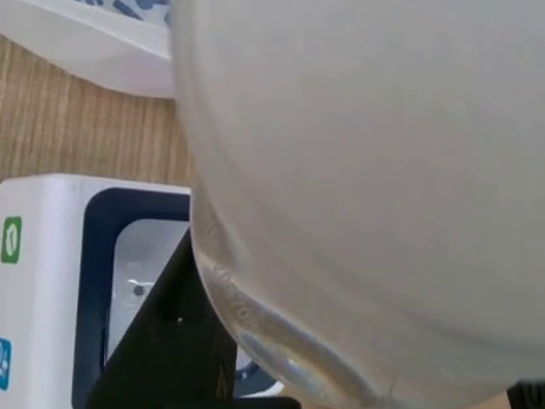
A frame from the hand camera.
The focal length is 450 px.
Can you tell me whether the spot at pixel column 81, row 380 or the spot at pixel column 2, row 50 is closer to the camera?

the spot at pixel column 81, row 380

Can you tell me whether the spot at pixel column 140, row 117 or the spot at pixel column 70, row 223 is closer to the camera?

the spot at pixel column 70, row 223

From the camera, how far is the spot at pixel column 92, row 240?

17.4 centimetres

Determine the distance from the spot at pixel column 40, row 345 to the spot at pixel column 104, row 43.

10.9 centimetres

